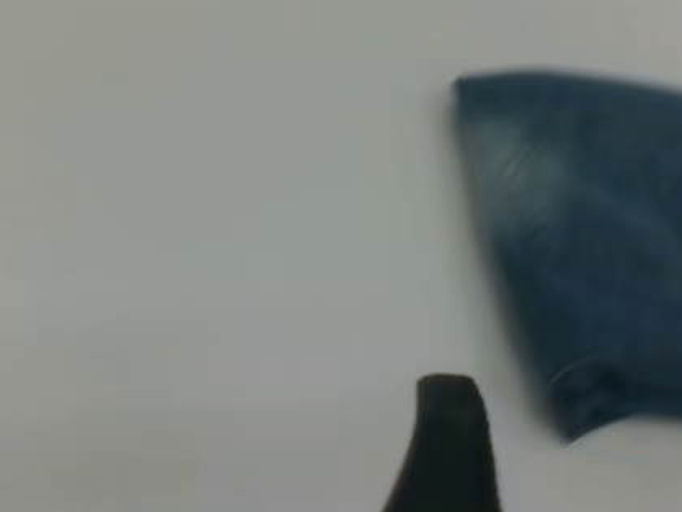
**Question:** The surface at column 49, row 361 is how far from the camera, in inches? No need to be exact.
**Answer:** Somewhere near 19 inches.

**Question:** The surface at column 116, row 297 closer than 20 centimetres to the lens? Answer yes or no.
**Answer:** No.

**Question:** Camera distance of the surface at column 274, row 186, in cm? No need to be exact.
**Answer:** Approximately 55 centimetres.

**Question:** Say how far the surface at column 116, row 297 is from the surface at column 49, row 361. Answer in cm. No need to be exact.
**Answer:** About 5 centimetres apart.

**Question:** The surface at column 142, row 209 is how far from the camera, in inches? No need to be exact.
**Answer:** Maybe 21 inches.

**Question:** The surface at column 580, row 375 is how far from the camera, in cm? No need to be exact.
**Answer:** About 48 centimetres.

